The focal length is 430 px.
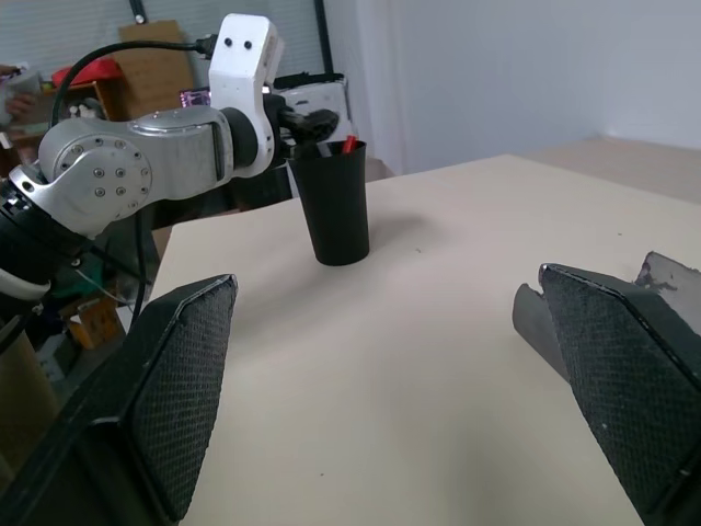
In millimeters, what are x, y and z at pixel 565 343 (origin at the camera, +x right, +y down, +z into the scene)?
(46, 17, 90)

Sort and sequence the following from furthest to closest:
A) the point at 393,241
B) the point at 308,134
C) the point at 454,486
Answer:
the point at 393,241, the point at 308,134, the point at 454,486

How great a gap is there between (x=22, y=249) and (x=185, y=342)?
249mm

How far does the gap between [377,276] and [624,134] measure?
585mm

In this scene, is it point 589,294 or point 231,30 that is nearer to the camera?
point 589,294

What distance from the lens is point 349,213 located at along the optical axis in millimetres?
423

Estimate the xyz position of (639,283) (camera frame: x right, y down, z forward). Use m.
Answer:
(0.207, 0.016, 0.302)

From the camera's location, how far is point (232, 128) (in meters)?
0.325

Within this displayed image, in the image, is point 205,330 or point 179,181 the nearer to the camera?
point 205,330

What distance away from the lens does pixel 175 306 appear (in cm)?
7.4

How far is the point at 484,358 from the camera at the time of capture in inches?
11.20

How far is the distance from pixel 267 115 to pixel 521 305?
24.0cm

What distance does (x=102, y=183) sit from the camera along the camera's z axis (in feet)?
0.853

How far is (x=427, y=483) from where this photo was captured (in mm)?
209

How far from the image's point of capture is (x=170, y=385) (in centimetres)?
6.5

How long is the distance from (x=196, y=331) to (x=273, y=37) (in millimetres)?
313

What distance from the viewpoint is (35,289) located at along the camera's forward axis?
0.884ft

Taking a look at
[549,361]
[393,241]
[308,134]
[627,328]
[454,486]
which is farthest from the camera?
[393,241]

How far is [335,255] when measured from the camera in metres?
0.441

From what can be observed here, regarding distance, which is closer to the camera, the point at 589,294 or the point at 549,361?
the point at 589,294

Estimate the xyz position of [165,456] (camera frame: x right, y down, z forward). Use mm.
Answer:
(-27, 29, 63)

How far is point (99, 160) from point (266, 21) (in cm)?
16.1

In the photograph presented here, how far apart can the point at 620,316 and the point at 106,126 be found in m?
0.293
